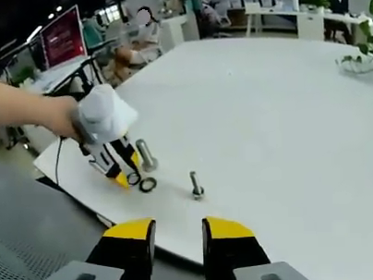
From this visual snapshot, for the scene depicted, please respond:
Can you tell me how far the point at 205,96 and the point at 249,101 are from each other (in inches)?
5.36

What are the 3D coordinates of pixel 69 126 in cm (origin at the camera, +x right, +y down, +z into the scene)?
(-17.4, -2.0, 25.5)

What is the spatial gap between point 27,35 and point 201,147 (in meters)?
5.713

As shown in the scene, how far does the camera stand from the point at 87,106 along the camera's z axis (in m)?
0.215

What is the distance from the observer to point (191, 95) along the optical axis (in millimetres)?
597

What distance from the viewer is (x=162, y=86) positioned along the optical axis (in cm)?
70.8

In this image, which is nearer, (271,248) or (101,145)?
(271,248)

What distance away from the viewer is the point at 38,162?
506 mm

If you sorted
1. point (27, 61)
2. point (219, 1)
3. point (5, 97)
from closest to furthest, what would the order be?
1. point (5, 97)
2. point (27, 61)
3. point (219, 1)

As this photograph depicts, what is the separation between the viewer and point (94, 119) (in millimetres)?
215

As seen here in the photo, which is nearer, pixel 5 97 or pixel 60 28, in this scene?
pixel 5 97

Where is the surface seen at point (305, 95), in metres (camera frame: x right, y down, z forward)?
(0.341, -0.121, 0.471)

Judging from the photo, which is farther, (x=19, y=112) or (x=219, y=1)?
(x=219, y=1)

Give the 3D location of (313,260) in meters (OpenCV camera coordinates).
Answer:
(0.175, 0.162, 0.186)

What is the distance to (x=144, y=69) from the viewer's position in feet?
3.080

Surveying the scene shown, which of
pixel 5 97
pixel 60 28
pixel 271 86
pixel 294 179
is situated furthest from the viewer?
pixel 60 28

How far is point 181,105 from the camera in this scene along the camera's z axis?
560 millimetres

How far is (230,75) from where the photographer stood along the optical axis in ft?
2.155

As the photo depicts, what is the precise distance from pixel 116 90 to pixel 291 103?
68.5 cm

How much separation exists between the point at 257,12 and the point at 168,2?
2564 millimetres

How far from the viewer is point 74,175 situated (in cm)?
42.5

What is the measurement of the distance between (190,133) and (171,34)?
349.7 centimetres

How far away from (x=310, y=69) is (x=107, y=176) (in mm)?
730
